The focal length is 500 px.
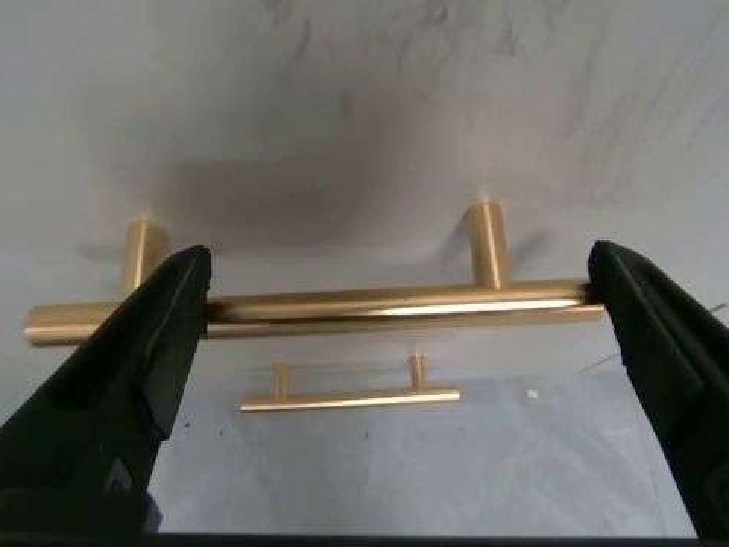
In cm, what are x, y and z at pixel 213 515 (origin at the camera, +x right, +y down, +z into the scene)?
(-14.5, 23.3, 47.5)

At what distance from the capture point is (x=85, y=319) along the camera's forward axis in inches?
5.36

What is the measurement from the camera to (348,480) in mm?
488

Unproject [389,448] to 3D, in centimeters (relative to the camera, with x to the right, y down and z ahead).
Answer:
(2.5, 17.6, 49.9)

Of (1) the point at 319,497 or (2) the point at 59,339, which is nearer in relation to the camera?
(2) the point at 59,339

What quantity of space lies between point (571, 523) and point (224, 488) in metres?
0.34

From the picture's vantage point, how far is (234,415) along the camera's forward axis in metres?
0.51

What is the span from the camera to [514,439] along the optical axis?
1.647ft

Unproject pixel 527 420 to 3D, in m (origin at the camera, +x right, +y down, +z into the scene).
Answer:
(0.168, 0.151, 0.510)

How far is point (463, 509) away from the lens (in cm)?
47.7

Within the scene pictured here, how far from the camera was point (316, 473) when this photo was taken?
0.49m

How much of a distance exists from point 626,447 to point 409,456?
0.22m

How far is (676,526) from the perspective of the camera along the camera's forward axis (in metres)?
0.47

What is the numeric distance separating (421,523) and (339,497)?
0.269 feet

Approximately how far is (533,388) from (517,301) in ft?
1.37

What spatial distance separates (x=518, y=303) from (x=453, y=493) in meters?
0.40

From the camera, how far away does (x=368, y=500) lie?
0.48 m

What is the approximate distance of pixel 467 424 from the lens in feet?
1.66

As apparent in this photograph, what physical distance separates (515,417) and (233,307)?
1.434ft
